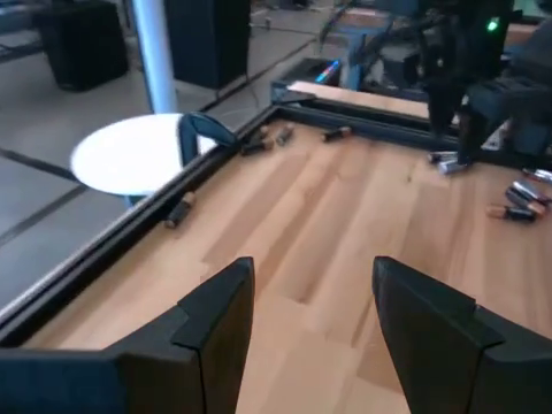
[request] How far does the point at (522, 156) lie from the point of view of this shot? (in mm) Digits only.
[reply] 483
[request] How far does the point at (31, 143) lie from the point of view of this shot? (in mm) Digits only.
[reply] 2406
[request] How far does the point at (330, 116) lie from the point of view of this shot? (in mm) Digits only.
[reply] 579
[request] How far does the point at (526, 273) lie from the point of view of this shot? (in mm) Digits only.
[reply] 344
